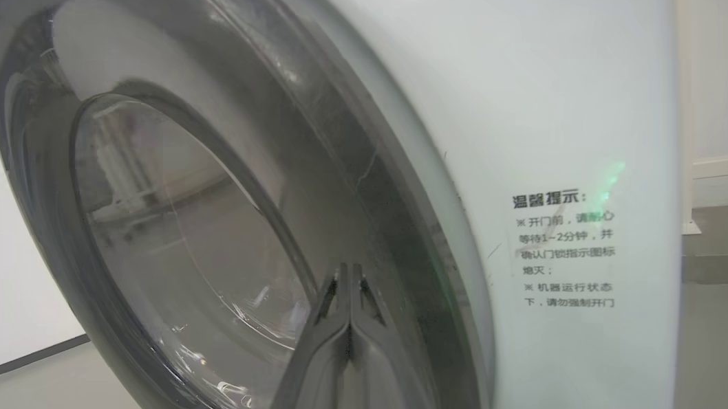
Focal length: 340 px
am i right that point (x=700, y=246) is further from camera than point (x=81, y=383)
No.

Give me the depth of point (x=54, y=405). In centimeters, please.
~84.4 cm.

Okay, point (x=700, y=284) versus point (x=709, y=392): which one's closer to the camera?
Point (x=709, y=392).

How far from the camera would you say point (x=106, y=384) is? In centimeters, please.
~87.1 cm.

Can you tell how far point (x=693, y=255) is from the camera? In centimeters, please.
~65.5 cm.

